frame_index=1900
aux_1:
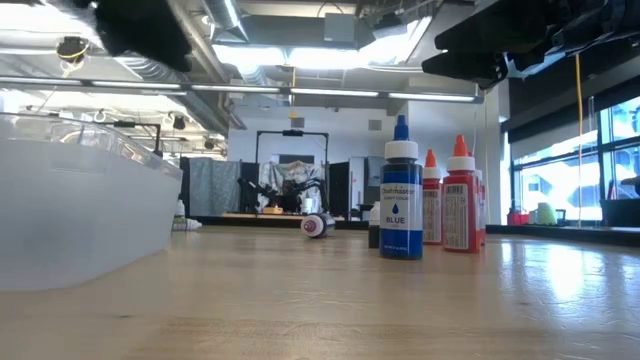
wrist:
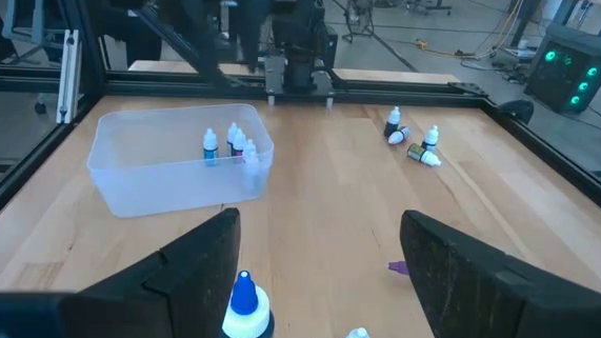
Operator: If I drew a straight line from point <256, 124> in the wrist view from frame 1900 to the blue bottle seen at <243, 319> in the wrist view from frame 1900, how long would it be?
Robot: 28.8 cm
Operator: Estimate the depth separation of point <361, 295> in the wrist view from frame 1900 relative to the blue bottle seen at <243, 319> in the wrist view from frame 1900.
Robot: 13.0 cm
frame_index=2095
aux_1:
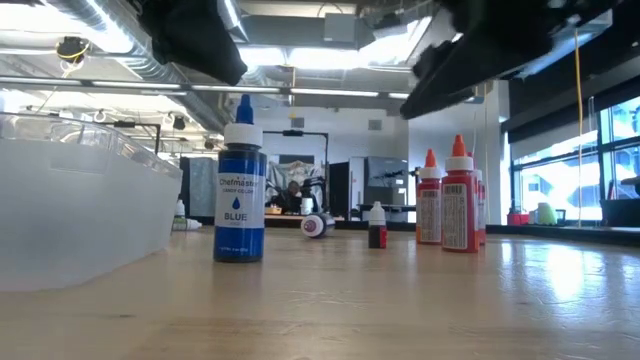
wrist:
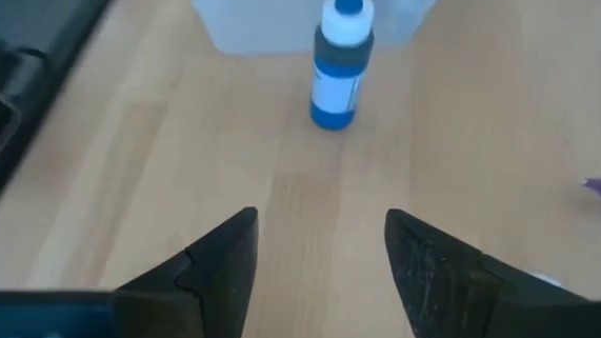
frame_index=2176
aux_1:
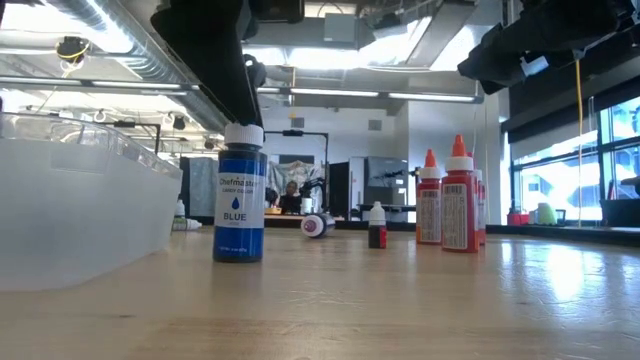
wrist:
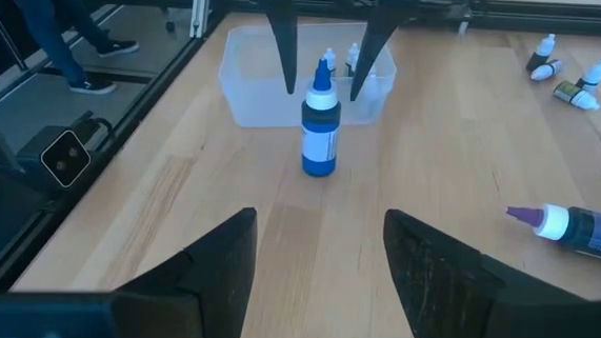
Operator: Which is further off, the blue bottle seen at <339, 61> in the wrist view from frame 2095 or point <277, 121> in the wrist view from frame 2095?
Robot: point <277, 121> in the wrist view from frame 2095
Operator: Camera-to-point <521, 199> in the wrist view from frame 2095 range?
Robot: 23.5 cm
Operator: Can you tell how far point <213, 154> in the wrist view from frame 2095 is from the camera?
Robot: 24.7 cm
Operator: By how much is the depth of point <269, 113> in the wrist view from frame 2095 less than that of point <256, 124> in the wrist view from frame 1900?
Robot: 16.6 cm
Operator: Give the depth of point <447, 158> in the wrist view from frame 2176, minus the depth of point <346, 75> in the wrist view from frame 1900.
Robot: -40.2 cm
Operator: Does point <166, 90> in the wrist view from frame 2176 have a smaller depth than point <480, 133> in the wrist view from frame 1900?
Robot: yes
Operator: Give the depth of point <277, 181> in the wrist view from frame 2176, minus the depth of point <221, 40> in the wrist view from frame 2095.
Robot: 7.1 cm
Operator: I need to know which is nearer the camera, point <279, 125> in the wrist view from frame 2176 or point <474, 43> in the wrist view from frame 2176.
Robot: point <279, 125> in the wrist view from frame 2176
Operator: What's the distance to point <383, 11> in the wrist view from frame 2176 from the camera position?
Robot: 23.6 cm
